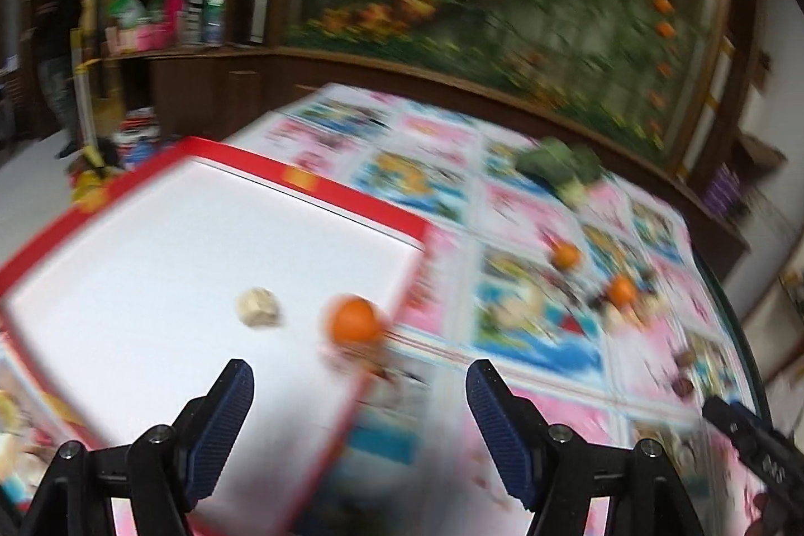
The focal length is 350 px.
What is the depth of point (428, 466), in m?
0.160
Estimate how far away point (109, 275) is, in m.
0.201
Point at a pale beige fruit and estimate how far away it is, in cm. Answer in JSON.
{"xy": [257, 307], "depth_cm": 20.0}
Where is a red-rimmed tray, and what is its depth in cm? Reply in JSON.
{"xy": [364, 198], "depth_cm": 28.6}
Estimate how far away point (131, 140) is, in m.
1.392
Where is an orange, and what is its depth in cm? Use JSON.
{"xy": [356, 318], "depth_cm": 18.7}
